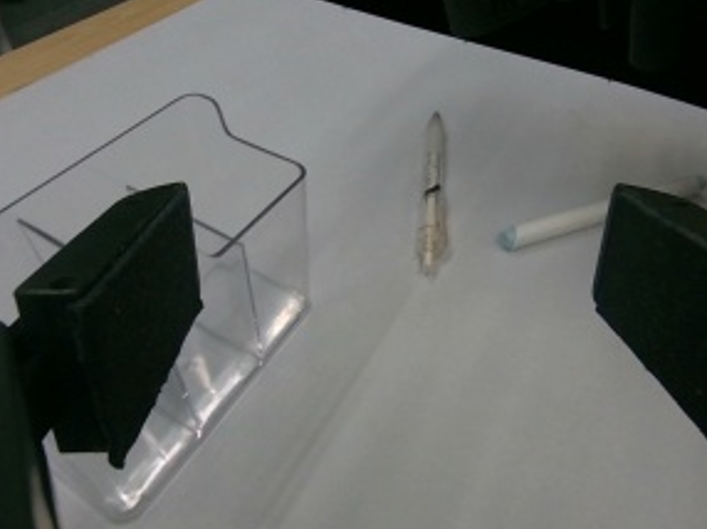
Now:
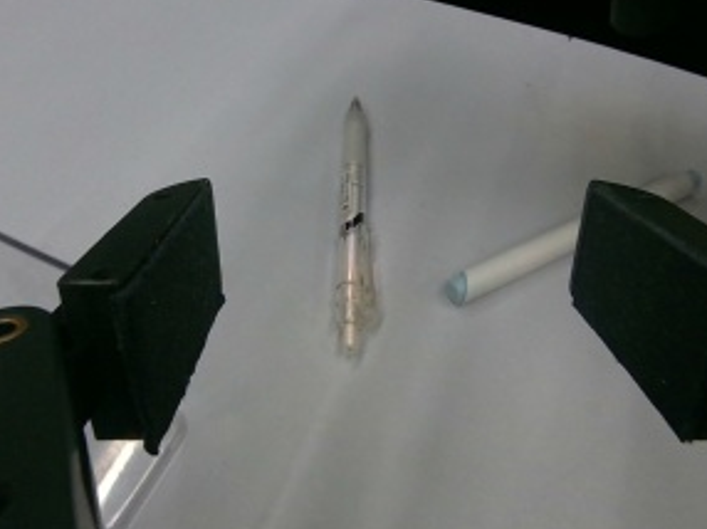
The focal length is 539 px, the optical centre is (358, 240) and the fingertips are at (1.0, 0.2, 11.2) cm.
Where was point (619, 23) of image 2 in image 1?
[635, 61]
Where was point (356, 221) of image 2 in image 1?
[434, 189]
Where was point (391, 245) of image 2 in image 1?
[460, 207]
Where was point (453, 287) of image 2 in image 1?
[505, 237]
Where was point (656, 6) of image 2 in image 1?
[662, 43]
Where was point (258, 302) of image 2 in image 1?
[361, 237]
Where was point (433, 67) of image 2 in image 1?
[498, 95]
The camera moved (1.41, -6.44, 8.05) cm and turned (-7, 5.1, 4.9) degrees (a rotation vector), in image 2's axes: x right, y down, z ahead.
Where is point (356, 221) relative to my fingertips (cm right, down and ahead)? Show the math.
Same point in image 1: (434, 189)
Lens distortion: small
With the camera's turn undone = (434, 189) rotated by (7, -5.1, -4.9) degrees = (379, 118)
Parallax in y = 118 - 221 = -103 px
Pixels from centre = 118 - 240 = -122 px
Depth = (focal length * move down - pixels from centre * move ahead) / parallax = (539 * (-6.44) - (-122) * 8.05) / (-103) = (-3471.16 - (-982.1)) / (-103) = -2489.06 / (-103) = 24.2 cm
Right of the camera = (x - centre x) * depth / focal length = (356 - 358) * 24.2 / 539 = -0.1 cm
Down from the camera = (y - centre y) * depth / focal length = (221 - 240) * 24.2 / 539 = -0.9 cm
Offset = (right, down, depth) - fingertips = (-0.1, -0.9, 24.2) - (1.0, 0.2, 11.2) = (-1.1, -1.1, 13.0) cm
If I closed now, would that point be between the fingertips? no
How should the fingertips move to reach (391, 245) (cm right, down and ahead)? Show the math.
Same point in image 1: (460, 207)
Lens distortion: small
With the camera's turn undone = (460, 207) rotated by (7, -5.1, -4.9) degrees = (406, 134)
Parallax in y = 134 - 245 = -111 px
Pixels from centre = 134 - 240 = -106 px
Depth = (focal length * move down - pixels from centre * move ahead) / parallax = (539 * (-6.44) - (-106) * 8.05) / (-111) = (-3471.16 - (-853.3)) / (-111) = -2617.86 / (-111) = 23.6 cm
Right of the camera = (x - centre x) * depth / focal length = (391 - 358) * 23.6 / 539 = 1.4 cm
Down from the camera = (y - centre y) * depth / focal length = (245 - 240) * 23.6 / 539 = 0.2 cm
Offset = (right, down, depth) - fingertips = (1.4, 0.2, 23.6) - (1.0, 0.2, 11.2) = (0.4, 0.0, 12.4) cm
If I closed now, would that point be between the fingertips? no
